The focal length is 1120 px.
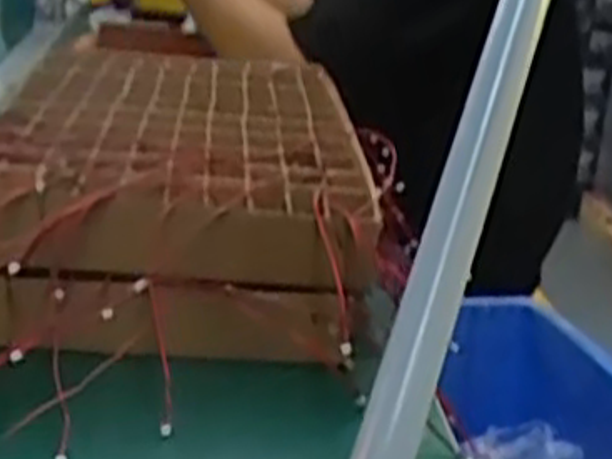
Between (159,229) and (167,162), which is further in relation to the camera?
(167,162)

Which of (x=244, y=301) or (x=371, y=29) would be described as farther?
(x=371, y=29)

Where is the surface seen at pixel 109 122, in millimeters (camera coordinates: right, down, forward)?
(-139, -76, 800)

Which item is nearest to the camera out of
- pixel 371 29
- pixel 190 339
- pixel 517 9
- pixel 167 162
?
pixel 517 9

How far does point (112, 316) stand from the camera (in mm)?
597

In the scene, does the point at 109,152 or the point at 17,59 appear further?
the point at 17,59

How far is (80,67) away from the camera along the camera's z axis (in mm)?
897

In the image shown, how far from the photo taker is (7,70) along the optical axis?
1.412 m

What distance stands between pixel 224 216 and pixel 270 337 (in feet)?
0.248

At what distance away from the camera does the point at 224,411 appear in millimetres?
621

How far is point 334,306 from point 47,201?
0.562 ft

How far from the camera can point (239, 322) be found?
0.635m

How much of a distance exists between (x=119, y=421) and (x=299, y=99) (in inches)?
16.88

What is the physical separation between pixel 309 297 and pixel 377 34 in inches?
21.99

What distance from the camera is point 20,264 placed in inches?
23.80

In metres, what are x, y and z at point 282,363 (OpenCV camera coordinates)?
(-0.013, 0.078, 0.658)

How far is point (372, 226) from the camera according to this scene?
0.648 metres

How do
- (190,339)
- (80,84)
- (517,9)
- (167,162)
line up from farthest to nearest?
(80,84), (167,162), (190,339), (517,9)

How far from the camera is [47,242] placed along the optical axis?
612mm

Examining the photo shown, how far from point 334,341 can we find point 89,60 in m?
0.378

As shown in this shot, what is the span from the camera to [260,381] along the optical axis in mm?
650

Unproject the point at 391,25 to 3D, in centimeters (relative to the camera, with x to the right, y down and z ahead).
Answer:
(8.8, -21.1, 115.4)

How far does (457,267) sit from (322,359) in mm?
441
